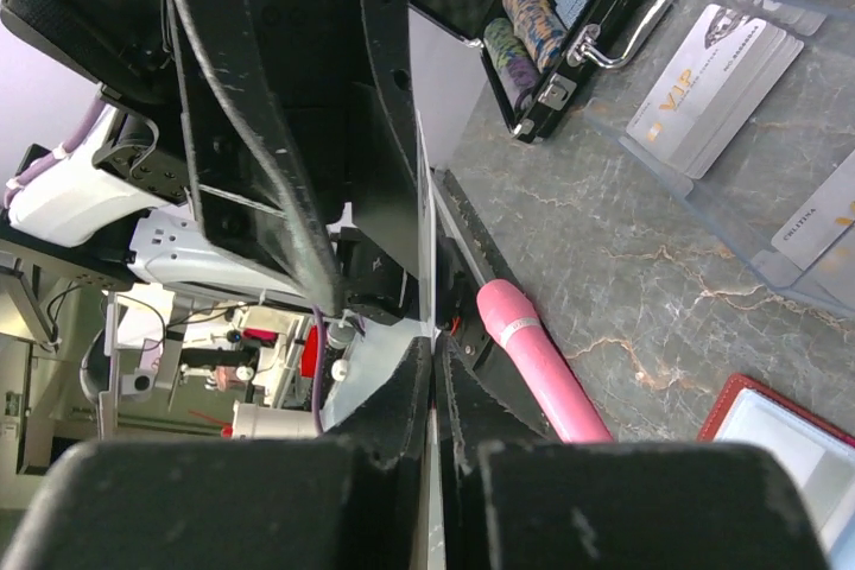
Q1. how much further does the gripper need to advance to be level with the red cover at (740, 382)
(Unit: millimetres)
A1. 45 millimetres.

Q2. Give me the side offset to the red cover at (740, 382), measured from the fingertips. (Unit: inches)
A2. Right by 6.1 inches.

